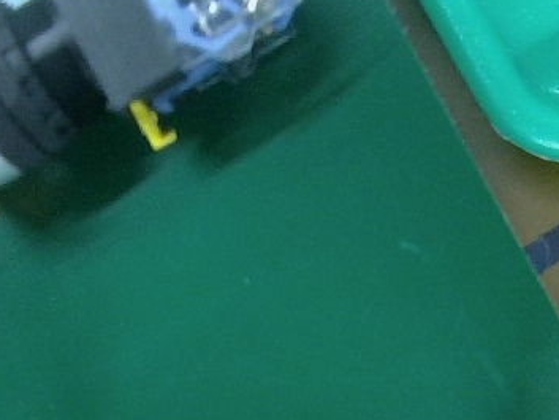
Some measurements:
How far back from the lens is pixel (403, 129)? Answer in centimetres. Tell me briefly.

Approximately 15.3 cm.

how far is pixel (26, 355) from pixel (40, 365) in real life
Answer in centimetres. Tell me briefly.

About 0.4 cm.

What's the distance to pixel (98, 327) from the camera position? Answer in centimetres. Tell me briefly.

Estimated at 15.5 cm.

